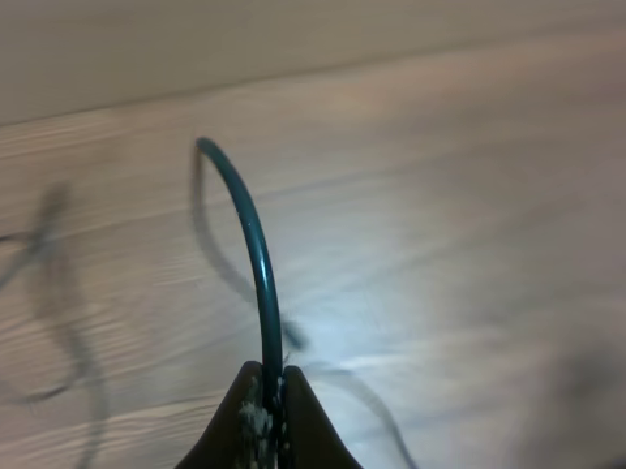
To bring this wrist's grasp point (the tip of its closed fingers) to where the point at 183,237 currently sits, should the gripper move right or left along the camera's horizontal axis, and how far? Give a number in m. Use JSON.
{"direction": "left", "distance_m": 0.144}

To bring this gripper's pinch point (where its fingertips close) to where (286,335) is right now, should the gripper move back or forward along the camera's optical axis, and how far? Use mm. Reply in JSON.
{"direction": "forward", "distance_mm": 368}

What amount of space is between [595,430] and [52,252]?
0.623 metres

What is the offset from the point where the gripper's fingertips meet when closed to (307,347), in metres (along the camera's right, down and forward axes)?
(0.001, 0.088, 0.366)

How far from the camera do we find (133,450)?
0.409 m

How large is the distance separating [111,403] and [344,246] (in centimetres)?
30.4

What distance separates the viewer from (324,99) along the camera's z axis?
1.868ft

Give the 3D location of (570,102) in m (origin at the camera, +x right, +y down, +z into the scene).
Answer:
(0.351, -0.181, 0.605)

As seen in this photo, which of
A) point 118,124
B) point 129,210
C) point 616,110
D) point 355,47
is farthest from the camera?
point 616,110

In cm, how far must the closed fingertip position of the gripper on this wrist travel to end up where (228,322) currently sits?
38.1

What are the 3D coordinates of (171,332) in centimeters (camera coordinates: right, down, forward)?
(-15.5, 10.7, 45.1)

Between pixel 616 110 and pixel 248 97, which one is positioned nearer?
pixel 248 97

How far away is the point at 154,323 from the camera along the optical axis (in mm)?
452

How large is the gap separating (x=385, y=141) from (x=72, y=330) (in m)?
0.436

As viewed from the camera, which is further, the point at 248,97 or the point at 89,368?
the point at 248,97

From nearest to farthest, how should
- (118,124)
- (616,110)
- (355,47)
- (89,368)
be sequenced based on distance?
1. (89,368)
2. (118,124)
3. (355,47)
4. (616,110)

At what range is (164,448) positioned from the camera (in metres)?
0.413

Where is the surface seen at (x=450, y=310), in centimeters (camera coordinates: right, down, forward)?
(15.4, 8.6, 49.1)

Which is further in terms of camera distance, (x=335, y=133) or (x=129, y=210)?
(x=335, y=133)

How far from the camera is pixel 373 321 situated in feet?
1.569

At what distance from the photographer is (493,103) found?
0.593m

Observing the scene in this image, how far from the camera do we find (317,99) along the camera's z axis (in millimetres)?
568

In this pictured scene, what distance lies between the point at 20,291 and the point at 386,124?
48.7 centimetres

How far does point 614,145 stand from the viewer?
589mm

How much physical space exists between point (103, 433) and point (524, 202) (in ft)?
1.801

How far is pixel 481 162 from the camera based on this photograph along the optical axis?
560 millimetres

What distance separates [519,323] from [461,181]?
181 millimetres
